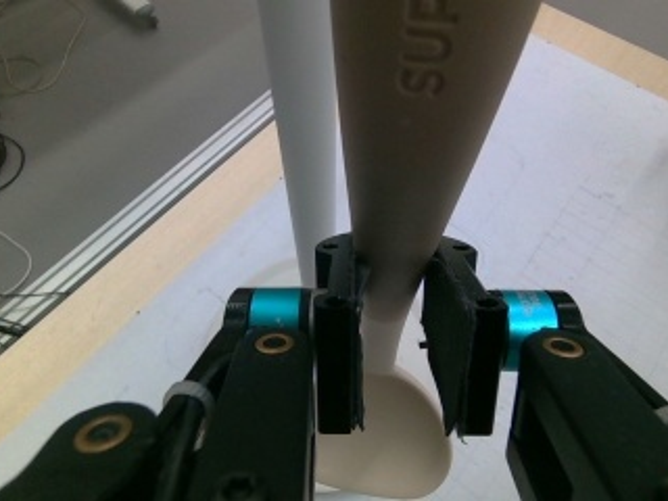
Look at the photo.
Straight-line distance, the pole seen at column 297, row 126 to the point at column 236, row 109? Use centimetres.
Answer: 136.2 centimetres or so.
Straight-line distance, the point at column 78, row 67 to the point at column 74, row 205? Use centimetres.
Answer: 53.4 centimetres or so.
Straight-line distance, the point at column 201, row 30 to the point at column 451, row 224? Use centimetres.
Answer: 143.3 centimetres or so.
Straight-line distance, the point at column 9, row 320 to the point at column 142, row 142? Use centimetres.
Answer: 58.3 centimetres or so.
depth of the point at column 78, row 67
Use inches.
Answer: Depth: 58.3 inches.
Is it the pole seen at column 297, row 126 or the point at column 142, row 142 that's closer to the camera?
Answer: That's the pole seen at column 297, row 126.
